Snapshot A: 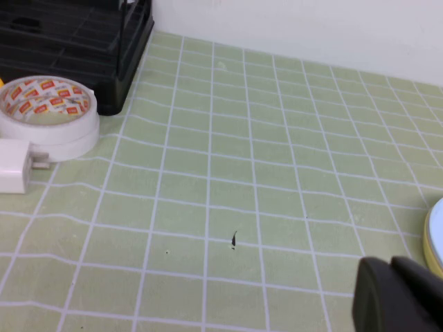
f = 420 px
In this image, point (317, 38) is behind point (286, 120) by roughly 13.6 cm.
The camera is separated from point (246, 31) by 66.6 cm.
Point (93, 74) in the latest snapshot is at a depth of 45.8 cm.
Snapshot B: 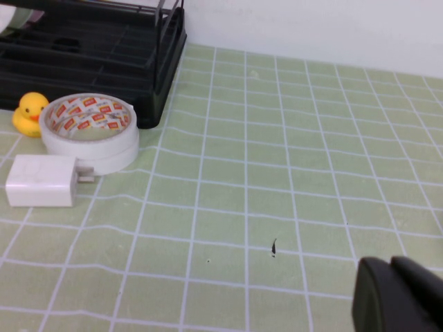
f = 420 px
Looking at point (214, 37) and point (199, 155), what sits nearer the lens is point (199, 155).
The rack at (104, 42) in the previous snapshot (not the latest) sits 55.9 cm from the camera.
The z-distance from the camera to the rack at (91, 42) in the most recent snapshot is 58.8 cm.
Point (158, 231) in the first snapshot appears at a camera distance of 36.8 cm.
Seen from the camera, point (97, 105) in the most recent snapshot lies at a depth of 45.2 cm.
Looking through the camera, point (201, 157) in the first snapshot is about 45.0 cm away.
